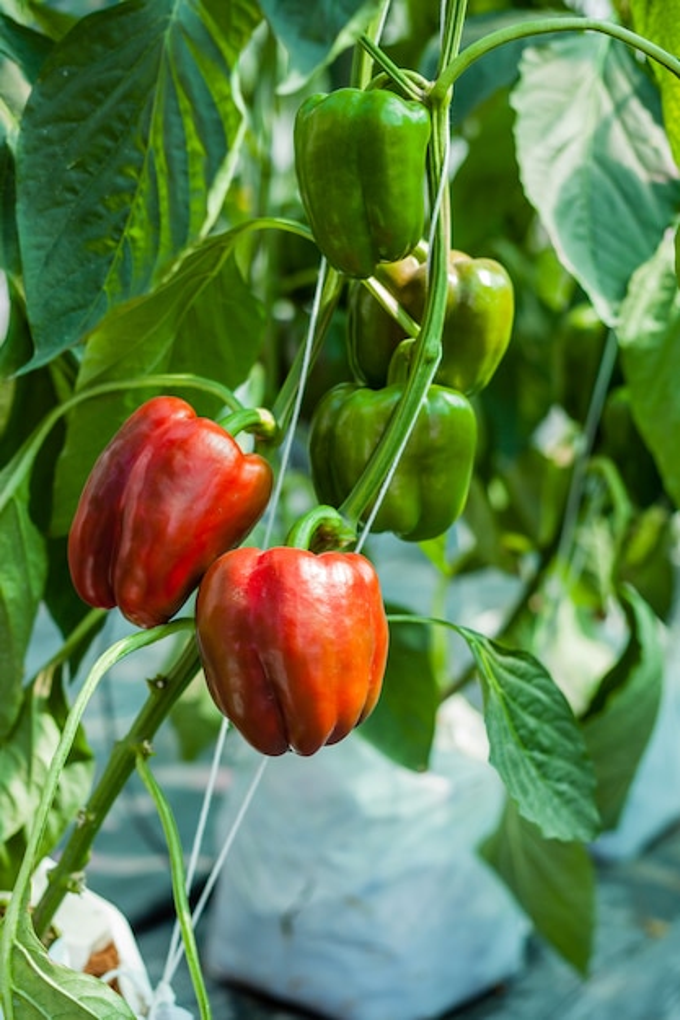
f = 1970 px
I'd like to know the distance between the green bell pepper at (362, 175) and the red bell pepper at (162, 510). ~172 millimeters
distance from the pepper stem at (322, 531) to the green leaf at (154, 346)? ~204 millimeters
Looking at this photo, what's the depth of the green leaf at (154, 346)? ~1046 millimeters
